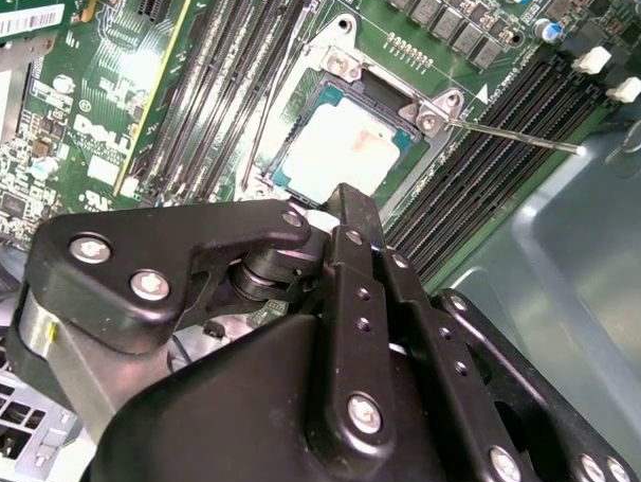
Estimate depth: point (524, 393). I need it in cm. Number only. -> 10.1
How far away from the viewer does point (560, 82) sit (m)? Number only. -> 0.174
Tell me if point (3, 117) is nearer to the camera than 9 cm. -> Nope.
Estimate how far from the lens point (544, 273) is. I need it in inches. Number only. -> 7.2
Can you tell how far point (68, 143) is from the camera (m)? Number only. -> 0.198
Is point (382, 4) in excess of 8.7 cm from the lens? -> Yep.
